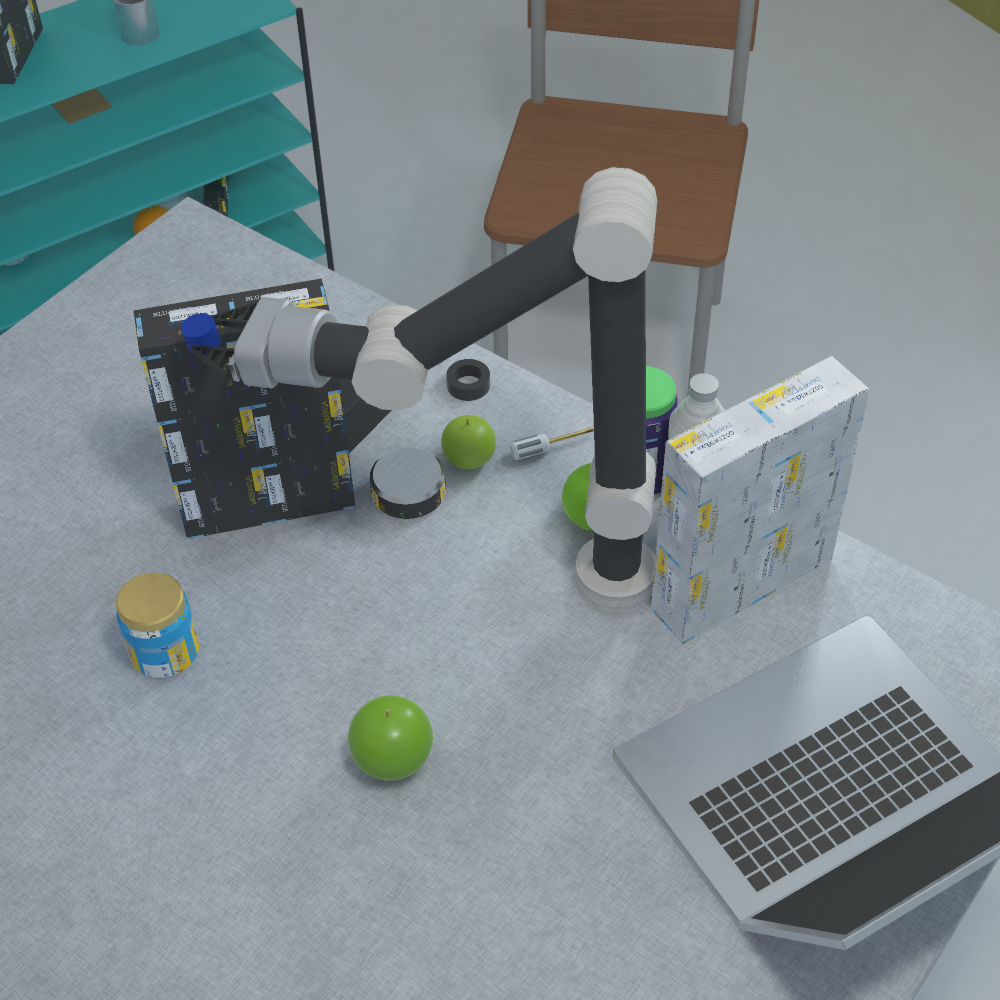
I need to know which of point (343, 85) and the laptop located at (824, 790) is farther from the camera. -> point (343, 85)
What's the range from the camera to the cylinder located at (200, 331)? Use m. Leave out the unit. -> 1.55
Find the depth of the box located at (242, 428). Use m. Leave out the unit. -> 1.72
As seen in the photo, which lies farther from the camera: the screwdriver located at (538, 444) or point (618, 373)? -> screwdriver located at (538, 444)
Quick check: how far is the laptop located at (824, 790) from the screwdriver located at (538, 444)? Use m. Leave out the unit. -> 0.53
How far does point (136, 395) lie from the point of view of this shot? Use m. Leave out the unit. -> 1.98
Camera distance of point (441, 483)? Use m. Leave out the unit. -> 1.83
